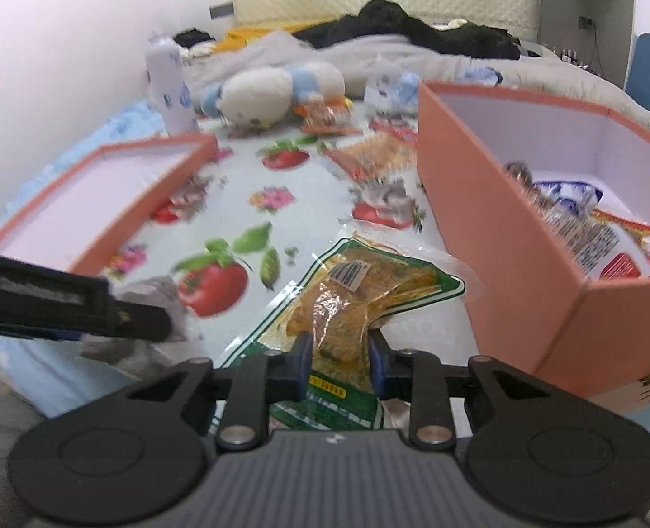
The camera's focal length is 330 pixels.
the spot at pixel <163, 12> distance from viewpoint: 59.5 inches.
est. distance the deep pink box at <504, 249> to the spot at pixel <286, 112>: 19.2 inches.
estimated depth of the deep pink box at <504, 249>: 6.6 inches.
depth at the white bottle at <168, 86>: 17.9 inches.
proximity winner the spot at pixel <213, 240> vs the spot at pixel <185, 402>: The spot at pixel <185, 402>.
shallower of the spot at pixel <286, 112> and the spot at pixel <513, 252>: The spot at pixel <513, 252>.
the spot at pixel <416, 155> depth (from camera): 17.1 inches.
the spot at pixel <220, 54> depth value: 49.3 inches.
